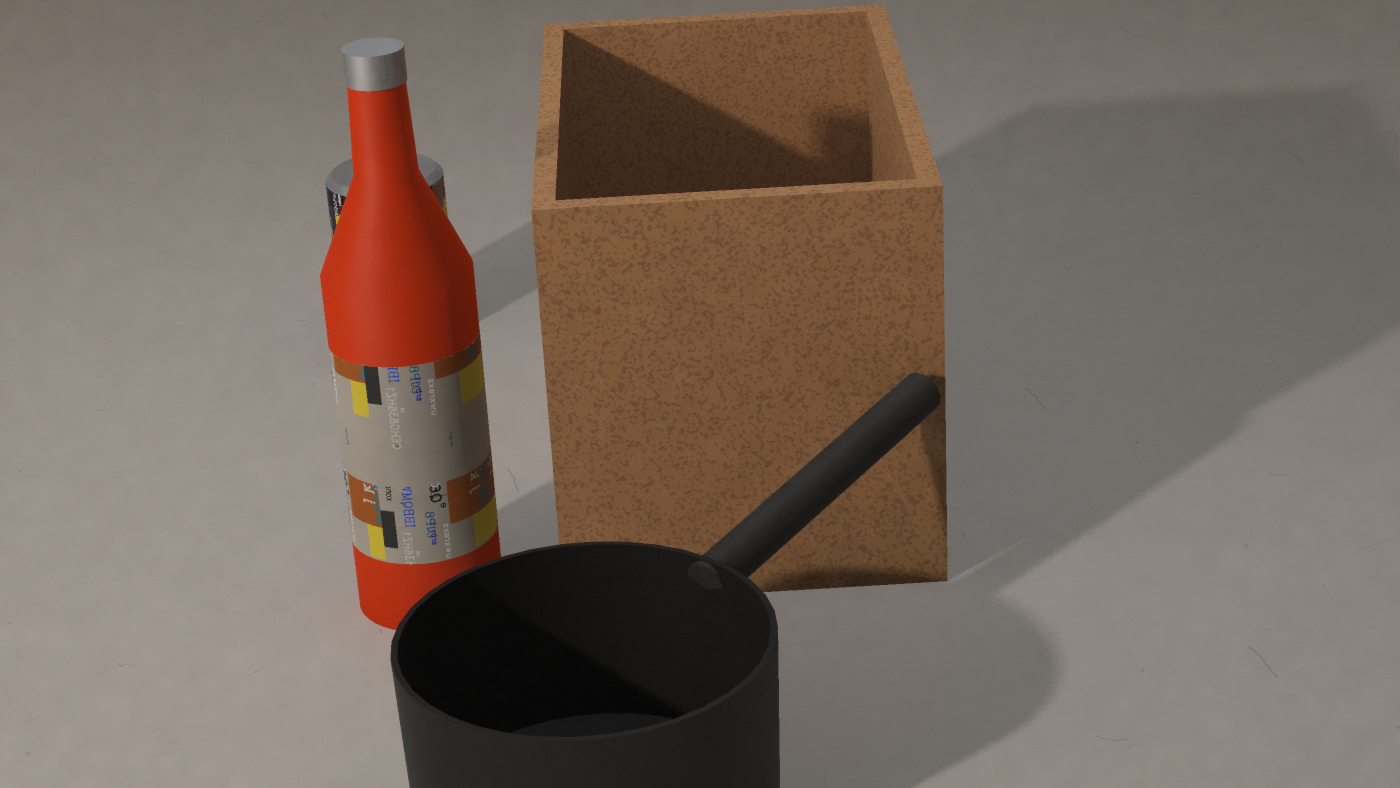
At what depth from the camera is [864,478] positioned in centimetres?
134.4

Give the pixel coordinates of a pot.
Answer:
[620, 648]

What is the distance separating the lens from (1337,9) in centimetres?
220.7

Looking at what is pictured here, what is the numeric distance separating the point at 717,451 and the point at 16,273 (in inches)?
27.40

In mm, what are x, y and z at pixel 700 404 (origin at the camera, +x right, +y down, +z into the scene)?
(0, 5, 1323)

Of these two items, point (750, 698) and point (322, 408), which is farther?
point (322, 408)

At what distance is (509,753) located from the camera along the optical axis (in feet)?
3.56

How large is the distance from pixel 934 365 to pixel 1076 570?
14.4 centimetres

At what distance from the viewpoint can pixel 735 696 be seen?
3.624 ft

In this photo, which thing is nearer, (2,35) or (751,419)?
(751,419)

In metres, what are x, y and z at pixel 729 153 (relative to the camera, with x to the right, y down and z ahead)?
(0.018, -0.144, 1.572)

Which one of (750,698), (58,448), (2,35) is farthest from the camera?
(2,35)

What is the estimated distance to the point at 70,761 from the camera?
125.7 cm

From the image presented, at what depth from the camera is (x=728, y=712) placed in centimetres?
110.4

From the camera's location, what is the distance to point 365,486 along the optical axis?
1.32m

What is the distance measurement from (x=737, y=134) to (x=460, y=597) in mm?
455

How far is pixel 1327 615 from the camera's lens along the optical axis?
4.332ft

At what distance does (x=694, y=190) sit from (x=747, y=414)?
0.949 feet
